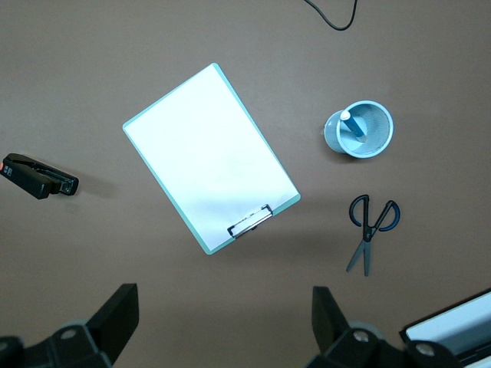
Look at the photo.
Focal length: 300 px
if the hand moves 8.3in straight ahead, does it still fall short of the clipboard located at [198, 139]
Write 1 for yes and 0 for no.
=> 1
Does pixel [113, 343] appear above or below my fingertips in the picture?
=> below
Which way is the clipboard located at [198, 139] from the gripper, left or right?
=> left
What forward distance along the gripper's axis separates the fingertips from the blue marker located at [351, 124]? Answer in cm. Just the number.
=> 32.7
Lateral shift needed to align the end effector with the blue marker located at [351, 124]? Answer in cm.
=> 18.2 right
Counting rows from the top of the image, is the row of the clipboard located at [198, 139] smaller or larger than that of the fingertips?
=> smaller
